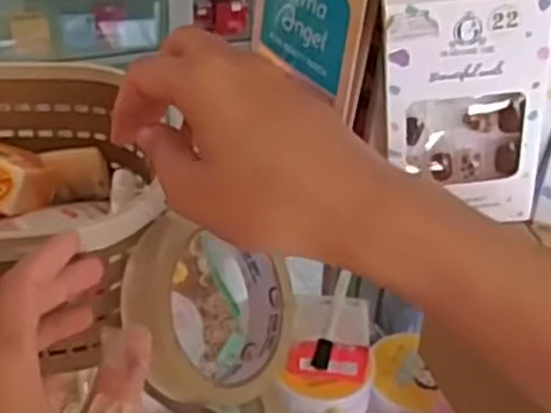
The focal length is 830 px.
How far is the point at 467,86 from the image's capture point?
14.02 inches

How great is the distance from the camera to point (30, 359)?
285 millimetres

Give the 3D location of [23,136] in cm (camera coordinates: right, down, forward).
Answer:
(-15.0, -4.2, 49.1)

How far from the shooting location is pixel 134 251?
385 millimetres

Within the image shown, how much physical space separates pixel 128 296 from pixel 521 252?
0.18 m

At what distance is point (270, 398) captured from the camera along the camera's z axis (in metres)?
0.63

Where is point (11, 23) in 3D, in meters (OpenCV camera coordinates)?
(-0.868, -0.601, 2.701)

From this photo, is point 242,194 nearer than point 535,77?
Yes

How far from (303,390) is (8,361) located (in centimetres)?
35.6

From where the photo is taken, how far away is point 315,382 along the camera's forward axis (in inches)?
23.91

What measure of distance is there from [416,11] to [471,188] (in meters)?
0.10

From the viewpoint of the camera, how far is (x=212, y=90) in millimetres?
295

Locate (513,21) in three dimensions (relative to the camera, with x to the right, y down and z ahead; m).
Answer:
(0.097, -0.076, 0.338)

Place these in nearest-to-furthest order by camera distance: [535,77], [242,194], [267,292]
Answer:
[242,194], [535,77], [267,292]

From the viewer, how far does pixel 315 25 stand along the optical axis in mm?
370

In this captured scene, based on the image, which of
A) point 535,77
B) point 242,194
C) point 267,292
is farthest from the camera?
point 267,292

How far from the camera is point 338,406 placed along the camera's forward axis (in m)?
0.61

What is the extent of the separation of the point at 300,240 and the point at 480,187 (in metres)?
0.14

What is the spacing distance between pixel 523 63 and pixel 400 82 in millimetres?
52

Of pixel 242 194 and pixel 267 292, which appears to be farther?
pixel 267 292

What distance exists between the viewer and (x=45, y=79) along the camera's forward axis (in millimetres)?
484

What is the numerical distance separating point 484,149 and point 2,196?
239 mm
